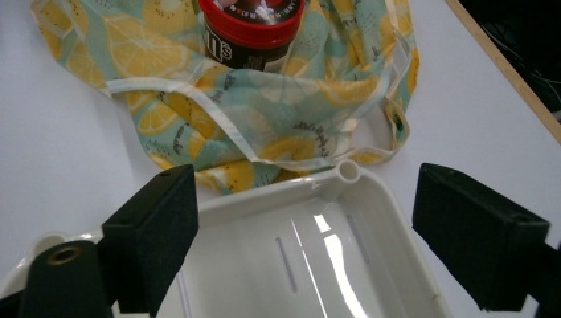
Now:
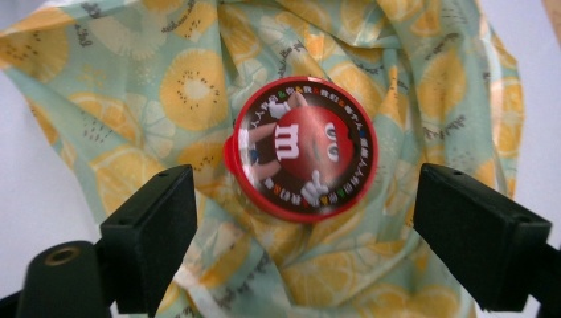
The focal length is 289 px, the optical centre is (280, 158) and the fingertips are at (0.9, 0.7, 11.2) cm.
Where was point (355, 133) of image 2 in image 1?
out of view
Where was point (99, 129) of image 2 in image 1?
[105, 1]
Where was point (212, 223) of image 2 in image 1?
[197, 60]
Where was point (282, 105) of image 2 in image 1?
out of view
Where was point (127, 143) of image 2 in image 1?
[126, 11]
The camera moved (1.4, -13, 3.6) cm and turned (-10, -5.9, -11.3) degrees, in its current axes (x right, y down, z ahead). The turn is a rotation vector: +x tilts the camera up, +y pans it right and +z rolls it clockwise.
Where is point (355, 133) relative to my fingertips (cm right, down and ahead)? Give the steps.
In image 1: out of view, so can't triangulate
Estimated depth: about 13.1 cm
Right of the camera = (x - centre x) * depth / focal length = (355 - 280) * 13.1 / 289 = 3.4 cm
Down from the camera = (y - centre y) * depth / focal length = (133 - 158) * 13.1 / 289 = -1.1 cm
Offset = (right, down, depth) - fingertips = (3.4, -1.1, 13.1) - (0.9, 0.7, 11.2) = (2.5, -1.8, 1.9) cm
Is that point where the fingertips would close? no
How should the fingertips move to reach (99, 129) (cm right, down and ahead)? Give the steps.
In image 1: (105, 1)
Lens distortion: small
Without the rotation = (105, 1) rotated by (10, 5.9, 11.3) degrees = (165, -93)
Shift in y = -93 - 129 = -222 px
Pixels from centre = -93 - 158 = -251 px
Depth = (focal length * move down - pixels from centre * move ahead) / shift = (289 * (-13) - (-251) * 3.6) / (-222) = (-3757 - (-903.6)) / (-222) = -2853.4 / (-222) = 12.9 cm
Right of the camera = (x - centre x) * depth / focal length = (99 - 280) * 12.9 / 289 = -8.1 cm
Down from the camera = (y - centre y) * depth / focal length = (129 - 158) * 12.9 / 289 = -1.3 cm
Offset = (right, down, depth) - fingertips = (-8.1, -1.3, 12.9) - (0.9, 0.7, 11.2) = (-9.0, -2.0, 1.7) cm
Is that point where the fingertips would close? no
